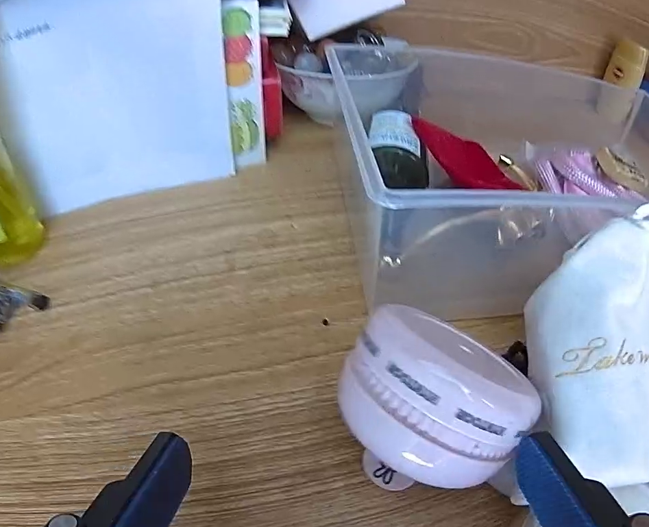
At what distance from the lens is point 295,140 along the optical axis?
0.29 metres

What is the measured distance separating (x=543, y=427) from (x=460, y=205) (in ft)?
0.24

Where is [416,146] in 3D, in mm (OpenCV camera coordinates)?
(47, -62, 210)

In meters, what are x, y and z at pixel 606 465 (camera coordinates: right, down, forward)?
(0.083, 0.057, 0.093)

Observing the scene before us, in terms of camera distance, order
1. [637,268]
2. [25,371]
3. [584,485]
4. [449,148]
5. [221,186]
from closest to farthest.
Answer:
[584,485], [637,268], [25,371], [449,148], [221,186]

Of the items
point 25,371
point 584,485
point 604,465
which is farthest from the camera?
point 25,371

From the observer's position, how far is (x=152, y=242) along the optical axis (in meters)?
0.22

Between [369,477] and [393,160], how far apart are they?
146 millimetres

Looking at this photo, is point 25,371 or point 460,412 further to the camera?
point 25,371

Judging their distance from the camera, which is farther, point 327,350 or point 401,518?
point 327,350

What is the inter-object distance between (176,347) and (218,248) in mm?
61

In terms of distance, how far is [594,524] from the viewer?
56mm

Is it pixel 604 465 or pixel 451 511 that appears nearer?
pixel 604 465

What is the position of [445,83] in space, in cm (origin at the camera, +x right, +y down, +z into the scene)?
(7.8, -12.3, 25.7)

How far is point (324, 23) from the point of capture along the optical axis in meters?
0.25

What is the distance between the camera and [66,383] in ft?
0.51

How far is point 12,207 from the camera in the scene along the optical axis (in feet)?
0.64

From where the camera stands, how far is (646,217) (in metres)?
0.13

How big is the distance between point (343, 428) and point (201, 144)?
0.18m

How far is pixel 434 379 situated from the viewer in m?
0.10

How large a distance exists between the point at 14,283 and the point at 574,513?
27.2 centimetres

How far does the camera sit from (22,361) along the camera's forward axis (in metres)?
0.16

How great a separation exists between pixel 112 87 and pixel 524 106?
269 millimetres
